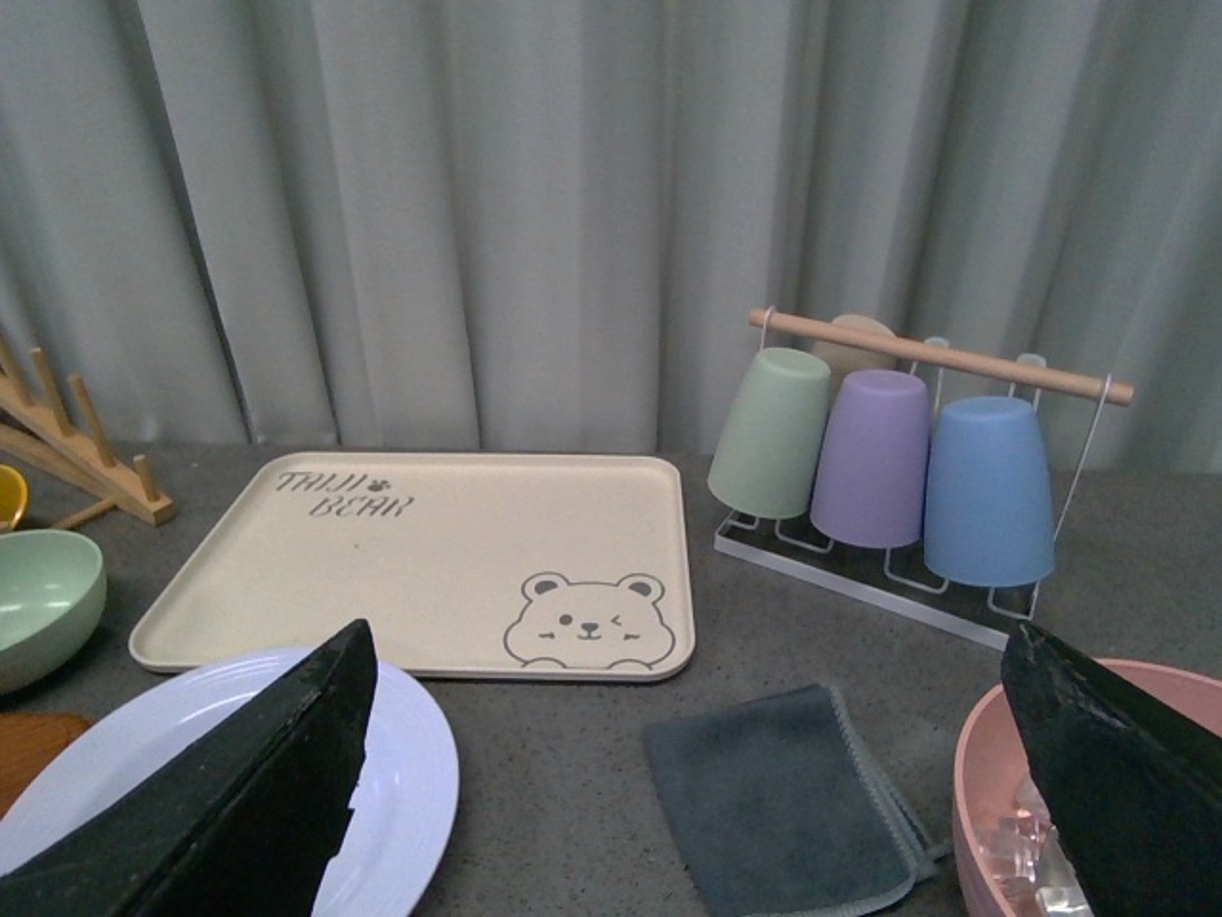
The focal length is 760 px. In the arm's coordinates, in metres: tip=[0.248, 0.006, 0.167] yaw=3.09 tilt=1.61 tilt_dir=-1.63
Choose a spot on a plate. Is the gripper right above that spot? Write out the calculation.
Plate: pixel (411, 755)
Going straight down, the gripper lands: below the image
Error right in the image ≈ -0.121 m
Error up in the image ≈ 0.211 m
Image right, in the arm's axes = (cos(yaw), sin(yaw)) = (cos(3.09), sin(3.09)) = (-0.999, 0.052)
Image up, in the arm's axes = (-sin(yaw), cos(yaw)) = (-0.052, -0.999)
Move = error right × image right + error up × image up = -0.121 × (-0.999, 0.052) + 0.211 × (-0.052, -0.999) = (0.110, -0.217) m
Target = tip + move = (0.248, 0.006) + (0.110, -0.217) = (0.358, -0.211) m
Length of the move = √(0.110² + (-0.217)²) = 0.243 m
Lined up (within 0.02 m)? 0.243 ≥ 0.02, so no
